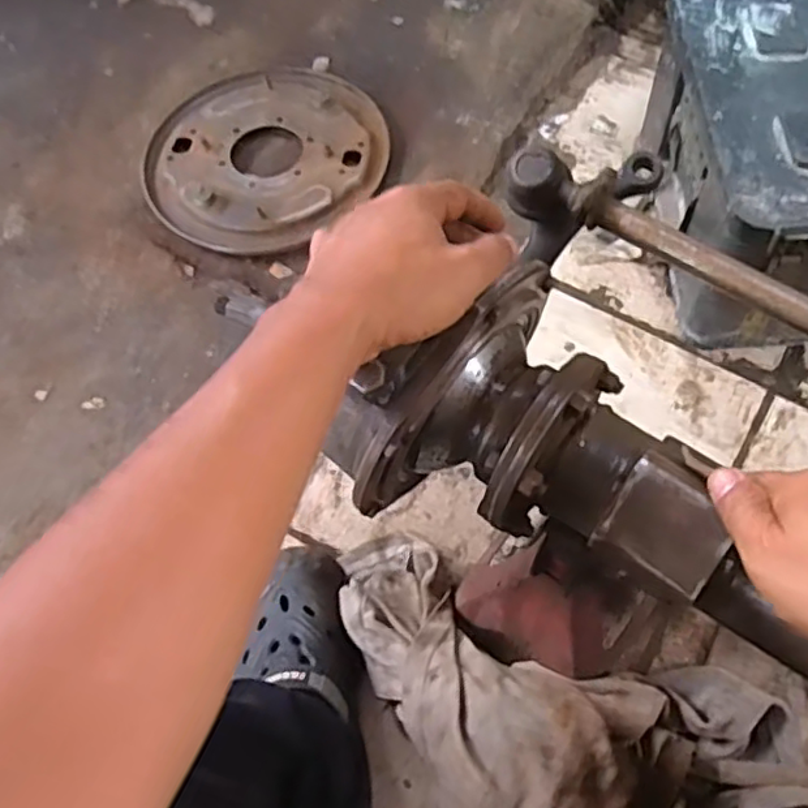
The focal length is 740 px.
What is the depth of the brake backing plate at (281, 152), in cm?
94.9
